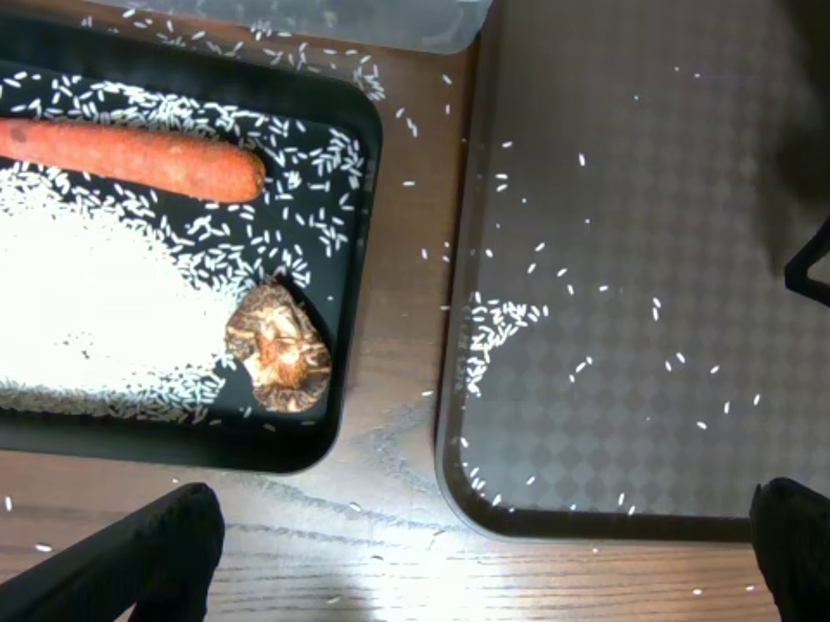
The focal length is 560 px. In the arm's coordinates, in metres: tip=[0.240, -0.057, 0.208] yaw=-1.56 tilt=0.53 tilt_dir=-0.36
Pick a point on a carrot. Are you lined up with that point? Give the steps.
Carrot: at (197, 166)
Going straight down, the gripper lands at: (402, 385)
Error right in the image: about -0.099 m
Error up in the image: about 0.105 m
Image right, in the arm's axes = (cos(yaw), sin(yaw)) = (cos(-1.56), sin(-1.56)) = (0.011, -1.000)
Image up, in the arm's axes = (-sin(yaw), cos(yaw)) = (1.000, 0.011)
Move = error right * image right + error up * image up = -0.099 * (0.011, -1.000) + 0.105 * (1.000, 0.011) = (0.104, 0.100) m
Target = tip + move = (0.240, -0.057) + (0.104, 0.100) = (0.344, 0.043) m
Length of the move = sqrt(0.104^2 + 0.100^2) = 0.144 m
Lined up (within 0.02 m)? 0.144 >= 0.02, so no
